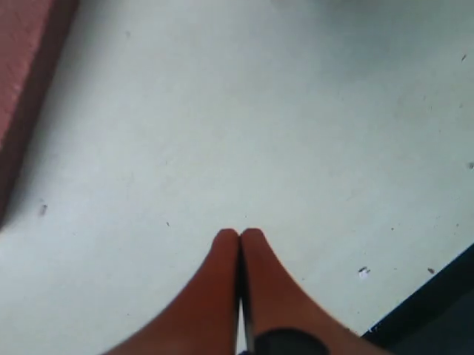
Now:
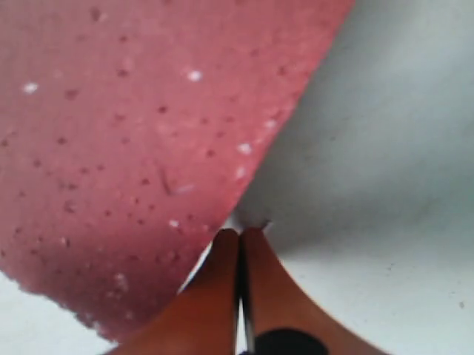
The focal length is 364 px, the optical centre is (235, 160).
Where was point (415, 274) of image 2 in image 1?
[142, 213]
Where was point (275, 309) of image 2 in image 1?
on the gripper
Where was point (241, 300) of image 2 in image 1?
on the gripper
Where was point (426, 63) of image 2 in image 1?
[105, 104]
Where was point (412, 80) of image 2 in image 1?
[102, 113]
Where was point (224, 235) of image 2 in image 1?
on the gripper
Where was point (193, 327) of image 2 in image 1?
on the gripper
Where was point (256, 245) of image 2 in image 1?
on the gripper
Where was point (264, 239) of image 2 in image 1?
on the gripper
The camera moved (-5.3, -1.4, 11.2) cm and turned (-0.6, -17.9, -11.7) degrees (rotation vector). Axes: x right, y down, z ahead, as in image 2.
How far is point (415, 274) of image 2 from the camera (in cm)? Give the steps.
In image 1: (142, 213)
Lens distortion: small
Corrected for the turn = (142, 213) rotated by (0.6, 17.9, 11.7) degrees = (249, 200)
Disparity in x = 249 - 415 = -166 px
Pixels from centre = 249 - 235 = 14 px
Depth = (focal length * move right - pixels from centre * move ahead) / disparity = (364 * (-5.3) - 14 * 11.2) / (-166) = (-1929.2 - 156.8) / (-166) = -2086 / (-166) = 12.6 cm
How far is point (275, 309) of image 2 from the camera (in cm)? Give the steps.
In image 1: it moves with the camera, so can't triangulate
Estimated depth ≈ 7.2 cm
